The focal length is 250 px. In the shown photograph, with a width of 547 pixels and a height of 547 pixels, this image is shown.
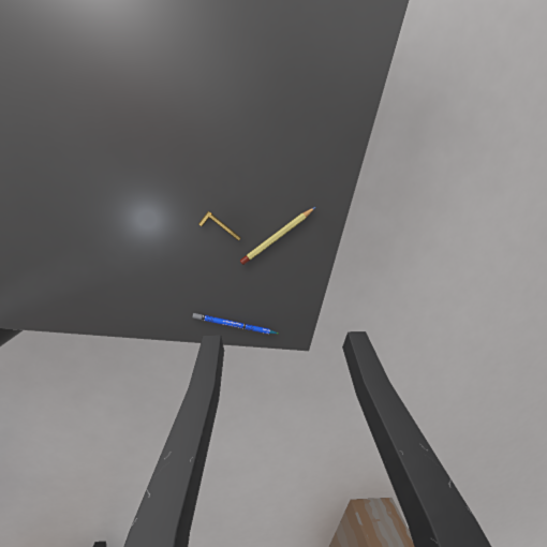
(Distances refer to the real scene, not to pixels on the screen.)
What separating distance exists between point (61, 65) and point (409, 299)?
4.786 feet

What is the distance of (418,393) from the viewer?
1578 mm

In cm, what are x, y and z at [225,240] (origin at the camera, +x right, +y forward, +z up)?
(-7.1, 36.6, 4.8)

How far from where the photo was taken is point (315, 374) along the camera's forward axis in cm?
139.1

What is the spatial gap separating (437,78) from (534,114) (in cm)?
49.5

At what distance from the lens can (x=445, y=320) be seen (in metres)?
1.413

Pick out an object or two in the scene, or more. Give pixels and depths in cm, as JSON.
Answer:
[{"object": "hex key", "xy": [219, 223], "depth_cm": 35.1}, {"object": "pen", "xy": [232, 323], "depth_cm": 40.5}, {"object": "pencil", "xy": [276, 236], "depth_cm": 36.8}]

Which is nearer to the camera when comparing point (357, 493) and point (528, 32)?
point (528, 32)

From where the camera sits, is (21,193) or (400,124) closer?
(21,193)

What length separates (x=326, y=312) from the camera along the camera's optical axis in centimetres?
126.7

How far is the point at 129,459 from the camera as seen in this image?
54.08 inches

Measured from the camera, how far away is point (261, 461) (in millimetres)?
1556

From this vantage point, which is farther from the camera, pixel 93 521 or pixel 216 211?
pixel 93 521

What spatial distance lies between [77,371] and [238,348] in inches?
30.21

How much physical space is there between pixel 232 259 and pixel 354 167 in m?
0.220

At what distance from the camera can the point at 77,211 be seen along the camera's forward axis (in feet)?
1.051

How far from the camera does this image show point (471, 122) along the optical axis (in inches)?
42.42

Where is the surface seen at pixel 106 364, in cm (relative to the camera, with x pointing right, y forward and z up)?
(-80.1, 115.6, -43.5)
